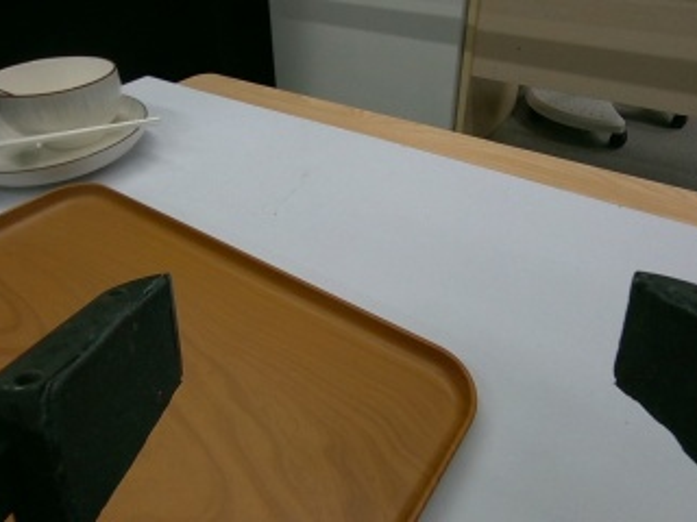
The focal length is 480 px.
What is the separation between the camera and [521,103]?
1.920 metres

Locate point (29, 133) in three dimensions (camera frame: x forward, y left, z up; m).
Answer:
(0.433, 0.291, 0.116)

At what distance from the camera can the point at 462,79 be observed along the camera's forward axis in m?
1.401

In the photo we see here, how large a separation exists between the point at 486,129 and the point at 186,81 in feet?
4.219

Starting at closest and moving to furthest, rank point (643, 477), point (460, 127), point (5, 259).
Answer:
point (643, 477) < point (5, 259) < point (460, 127)

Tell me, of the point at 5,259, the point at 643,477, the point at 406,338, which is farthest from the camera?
the point at 5,259

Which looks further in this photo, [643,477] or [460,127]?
[460,127]

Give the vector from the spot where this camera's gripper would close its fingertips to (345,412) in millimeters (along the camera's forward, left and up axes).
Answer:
(126, 12, -70)

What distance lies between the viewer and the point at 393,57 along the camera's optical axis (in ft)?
4.825

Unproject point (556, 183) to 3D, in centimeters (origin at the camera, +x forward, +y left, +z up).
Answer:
(42.5, -18.9, 7.0)

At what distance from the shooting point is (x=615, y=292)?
0.301 m

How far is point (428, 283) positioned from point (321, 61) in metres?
1.472

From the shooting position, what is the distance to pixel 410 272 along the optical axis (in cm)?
32.1

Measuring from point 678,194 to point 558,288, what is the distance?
199 mm

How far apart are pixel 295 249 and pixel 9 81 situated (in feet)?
1.148

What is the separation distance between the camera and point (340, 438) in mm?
227

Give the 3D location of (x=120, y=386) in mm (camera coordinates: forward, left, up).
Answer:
(70, 33, -18)

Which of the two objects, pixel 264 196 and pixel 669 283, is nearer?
pixel 669 283

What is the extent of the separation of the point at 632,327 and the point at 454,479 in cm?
15.3

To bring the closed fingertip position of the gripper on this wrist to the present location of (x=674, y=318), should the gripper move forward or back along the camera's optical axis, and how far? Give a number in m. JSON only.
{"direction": "back", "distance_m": 0.035}

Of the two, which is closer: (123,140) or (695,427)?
(695,427)

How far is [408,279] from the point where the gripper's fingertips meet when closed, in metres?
0.206

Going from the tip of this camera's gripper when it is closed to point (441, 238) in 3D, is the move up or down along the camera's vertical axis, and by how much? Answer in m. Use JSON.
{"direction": "up", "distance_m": 0.023}

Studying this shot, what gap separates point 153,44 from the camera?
122.5 centimetres

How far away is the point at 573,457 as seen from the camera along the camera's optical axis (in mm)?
217

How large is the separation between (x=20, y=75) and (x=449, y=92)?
1.212 meters

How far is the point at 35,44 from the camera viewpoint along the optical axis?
1013mm
